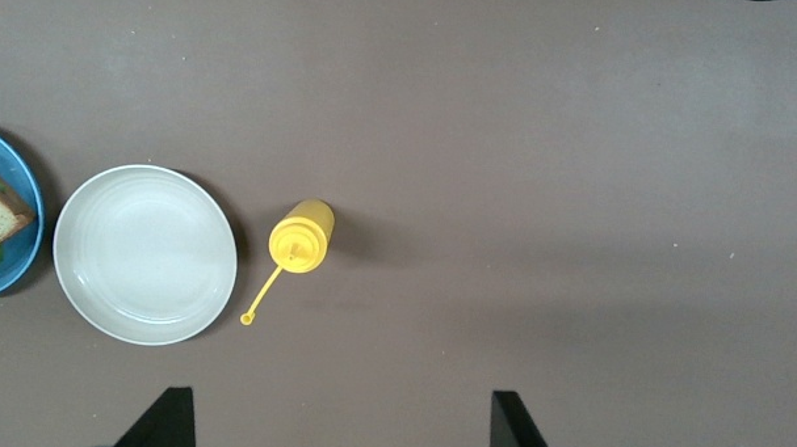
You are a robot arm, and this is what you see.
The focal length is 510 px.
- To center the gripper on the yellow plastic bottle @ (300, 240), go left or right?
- In the photo, the yellow plastic bottle @ (300, 240) is found to the left of the gripper.
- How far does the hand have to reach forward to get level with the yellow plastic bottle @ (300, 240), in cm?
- In the pointing direction, the distance still to close between the jaws and the yellow plastic bottle @ (300, 240) is 24.8cm.
